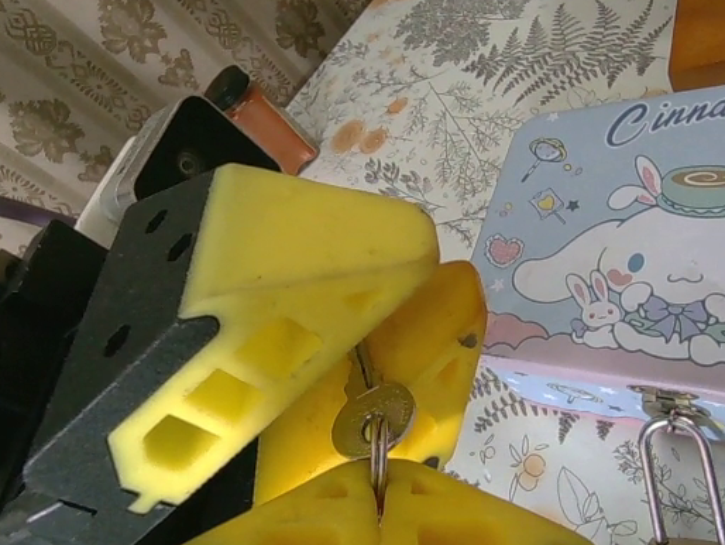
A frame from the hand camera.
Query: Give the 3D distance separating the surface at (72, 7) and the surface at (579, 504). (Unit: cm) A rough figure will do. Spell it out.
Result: sixty-two centimetres
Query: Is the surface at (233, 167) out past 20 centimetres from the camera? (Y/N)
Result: N
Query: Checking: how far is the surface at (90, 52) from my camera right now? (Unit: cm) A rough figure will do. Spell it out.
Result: fifty-eight centimetres
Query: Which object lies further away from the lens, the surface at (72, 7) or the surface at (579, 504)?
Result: the surface at (72, 7)
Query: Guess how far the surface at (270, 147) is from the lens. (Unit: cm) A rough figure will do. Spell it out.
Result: fifty-one centimetres
